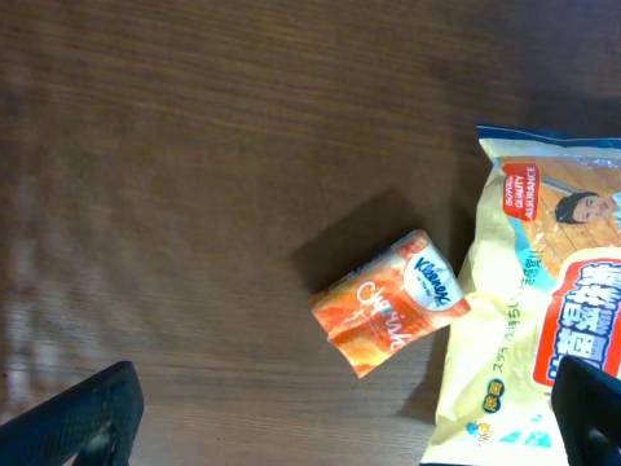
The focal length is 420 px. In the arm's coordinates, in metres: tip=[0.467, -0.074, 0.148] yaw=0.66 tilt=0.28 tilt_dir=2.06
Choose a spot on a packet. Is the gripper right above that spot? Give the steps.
Packet: at (572, 273)
Going straight down, the gripper lands at: (335, 243)
Error right in the image ≈ 0.124 m
Error up in the image ≈ -0.009 m
Image right, in the arm's axes = (cos(yaw), sin(yaw)) = (cos(0.66), sin(0.66)) = (0.790, 0.613)
Image up, in the arm's axes = (-sin(yaw), cos(yaw)) = (-0.613, 0.790)
Move = error right * image right + error up * image up = 0.124 * (0.790, 0.613) + (-0.009) * (-0.613, 0.790) = (0.103, 0.069) m
New position = tip + move = (0.467, -0.074) + (0.103, 0.069) = (0.570, -0.005) m
Length of the move = sqrt(0.103^2 + 0.069^2) = 0.124 m
Lined up (within 0.02 m)? 0.124 >= 0.02, so no
